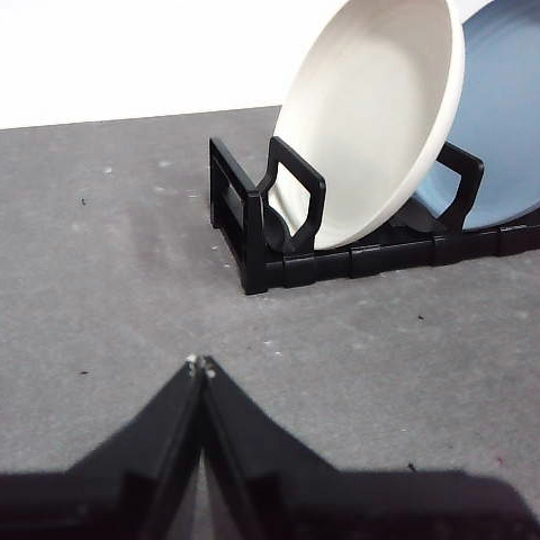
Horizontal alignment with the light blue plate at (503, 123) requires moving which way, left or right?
right
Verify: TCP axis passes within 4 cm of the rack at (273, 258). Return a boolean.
false
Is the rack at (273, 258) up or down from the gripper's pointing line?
down
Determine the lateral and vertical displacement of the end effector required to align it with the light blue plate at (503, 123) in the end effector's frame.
right: 23.8 cm; up: 3.8 cm
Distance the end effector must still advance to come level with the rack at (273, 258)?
24.8 cm
